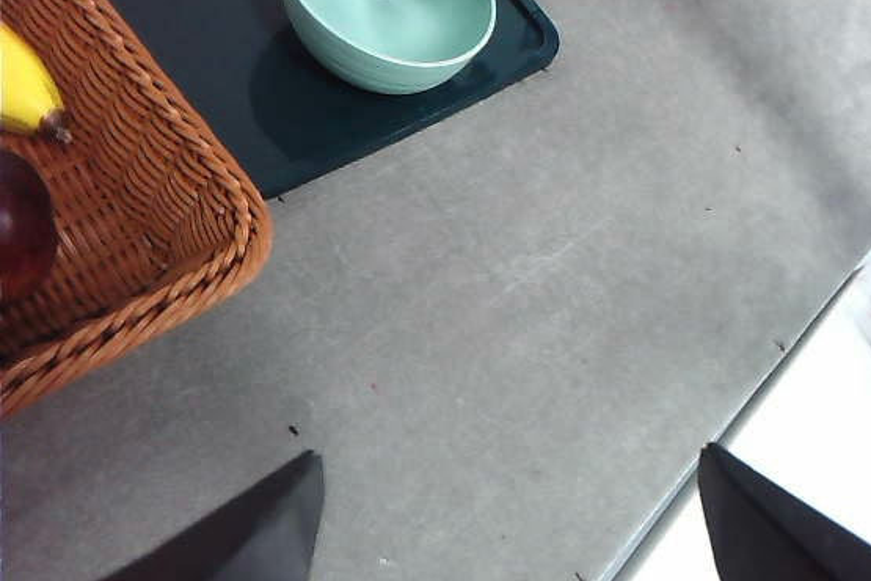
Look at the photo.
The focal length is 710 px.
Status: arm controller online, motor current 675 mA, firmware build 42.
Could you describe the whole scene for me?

A grey surface holds a brown woven basket with a yellow banana and a dark red, rounded fruit inside, partly cut off at the left. Beside the basket, a pale green bowl sits on a dark tray. Two dark gripper fingers reach in from the bottom of the view.

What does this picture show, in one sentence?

It shows a gripper's view of a grey surface with a woven basket of fruit and a pale green bowl on a dark tray.

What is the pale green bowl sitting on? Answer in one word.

Tray

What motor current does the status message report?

675 mA

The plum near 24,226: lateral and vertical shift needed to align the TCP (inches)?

Roughly 7.2 inches left and 0.1 inches up.

